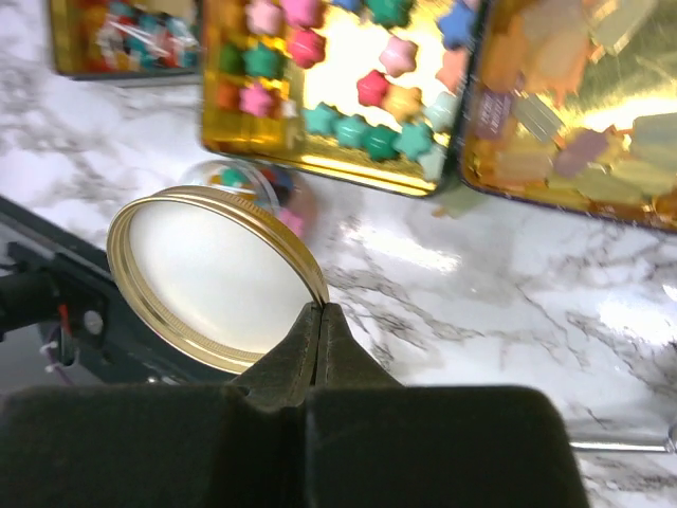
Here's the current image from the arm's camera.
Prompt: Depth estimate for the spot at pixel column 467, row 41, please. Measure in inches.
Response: 8.7 inches.

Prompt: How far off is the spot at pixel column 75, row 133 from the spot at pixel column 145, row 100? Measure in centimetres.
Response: 11.7 centimetres.

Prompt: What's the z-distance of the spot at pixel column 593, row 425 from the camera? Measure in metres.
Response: 0.246 metres.

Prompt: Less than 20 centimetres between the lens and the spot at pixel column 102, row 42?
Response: No.

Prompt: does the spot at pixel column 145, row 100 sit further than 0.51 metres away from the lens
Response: No.

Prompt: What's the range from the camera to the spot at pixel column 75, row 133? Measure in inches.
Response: 16.9 inches.

